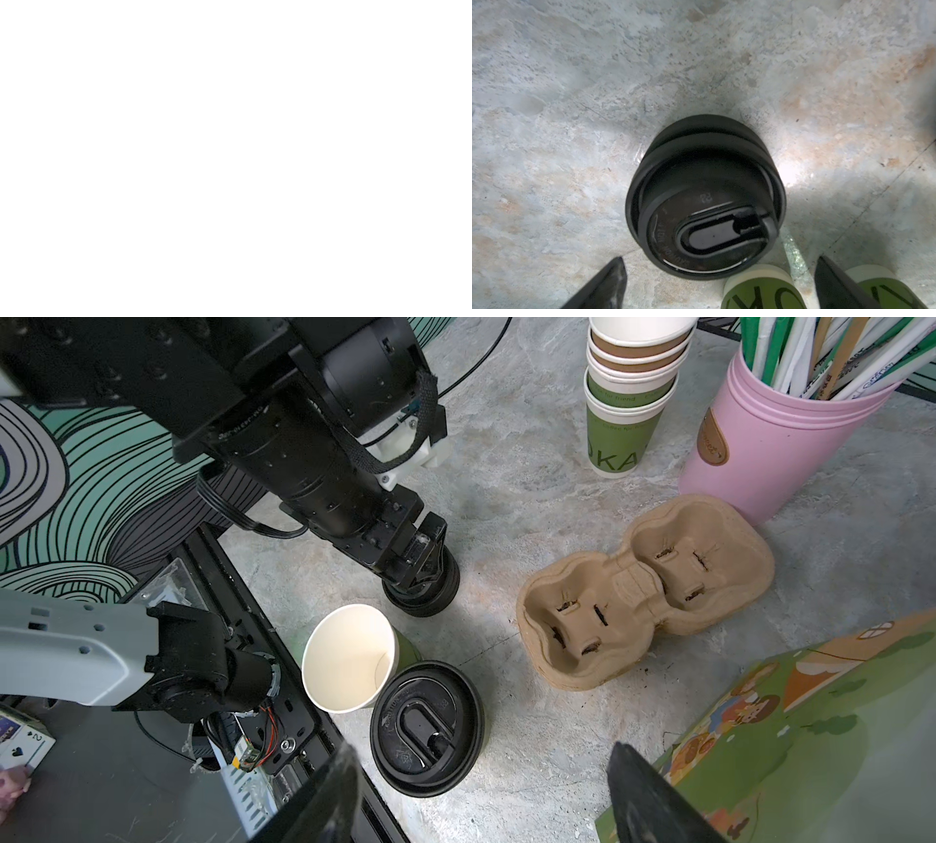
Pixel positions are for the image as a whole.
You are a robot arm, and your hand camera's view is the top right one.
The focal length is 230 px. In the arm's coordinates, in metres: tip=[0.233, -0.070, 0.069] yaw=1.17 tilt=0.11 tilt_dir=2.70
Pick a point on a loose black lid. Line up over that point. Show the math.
Loose black lid: at (705, 201)
Going straight down, the gripper lands at: (717, 230)
Gap right in the picture: about -0.006 m
Gap up in the picture: about 0.018 m
Picture right, in the arm's axes = (cos(yaw), sin(yaw)) = (cos(1.17), sin(1.17)) = (0.390, 0.921)
Picture up, in the arm's axes = (-sin(yaw), cos(yaw)) = (-0.921, 0.390)
Move = gap right * picture right + gap up * picture up = -0.006 * (0.390, 0.921) + 0.018 * (-0.921, 0.390) = (-0.019, 0.001) m
Goal = tip + move = (0.233, -0.070) + (-0.019, 0.001) = (0.214, -0.069) m
Length of the move = sqrt((-0.019)^2 + 0.001^2) = 0.019 m
Lined up before moving (within 0.02 m)? 0.019 < 0.02, so yes
